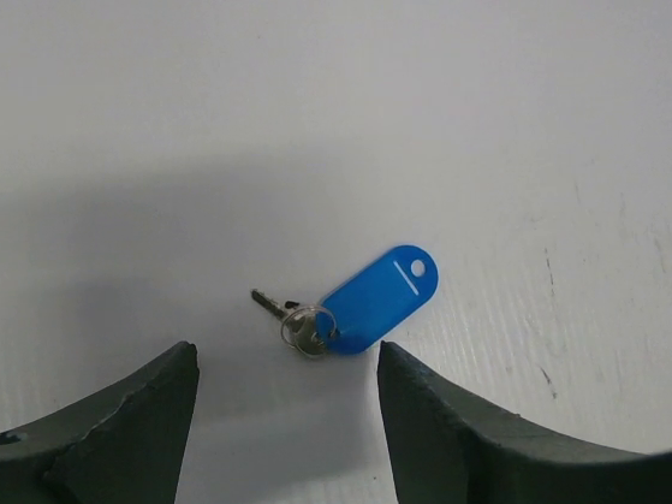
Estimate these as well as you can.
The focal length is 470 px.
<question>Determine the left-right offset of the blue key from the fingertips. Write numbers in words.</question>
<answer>Right three centimetres</answer>
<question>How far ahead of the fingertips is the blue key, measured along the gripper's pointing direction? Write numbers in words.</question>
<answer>Two centimetres</answer>
